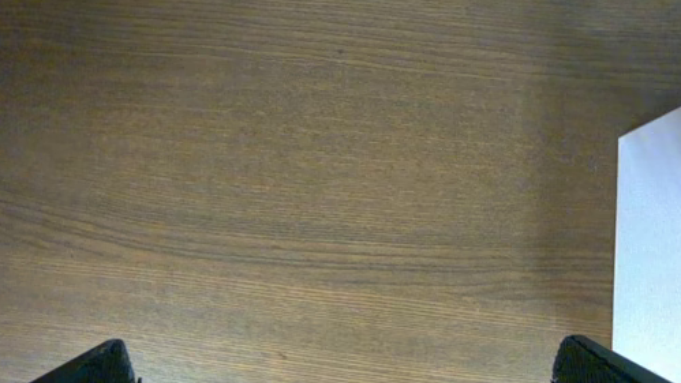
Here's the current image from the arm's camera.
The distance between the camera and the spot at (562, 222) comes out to 33 centimetres.
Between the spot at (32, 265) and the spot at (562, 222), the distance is 42 centimetres.
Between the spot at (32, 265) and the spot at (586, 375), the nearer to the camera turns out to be the spot at (586, 375).
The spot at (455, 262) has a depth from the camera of 33 centimetres.
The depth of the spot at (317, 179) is 35 centimetres.
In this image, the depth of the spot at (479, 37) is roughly 36 centimetres.
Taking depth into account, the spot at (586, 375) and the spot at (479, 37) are 33 centimetres apart.
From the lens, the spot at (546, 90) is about 35 centimetres away.
